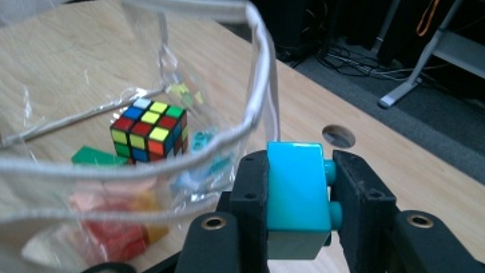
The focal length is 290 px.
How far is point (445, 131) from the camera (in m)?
1.636
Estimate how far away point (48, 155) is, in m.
0.311
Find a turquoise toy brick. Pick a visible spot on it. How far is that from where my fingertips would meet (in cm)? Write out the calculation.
Where the fingertips would meet: pixel (299, 171), depth: about 11.2 cm
Turquoise toy brick: pixel (302, 214), depth: about 8.5 cm
Forward = object depth - fingertip depth = 8.5 - 11.2 = -2.7 cm
Right of the fingertips: about -0.1 cm
Down from the fingertips: about 1.1 cm
Total distance = sqrt(forward^2 + right^2 + down^2) = sqrt((-2.7)^2 + (-0.1)^2 + 1.1^2) = 2.9 cm
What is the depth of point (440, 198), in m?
0.374
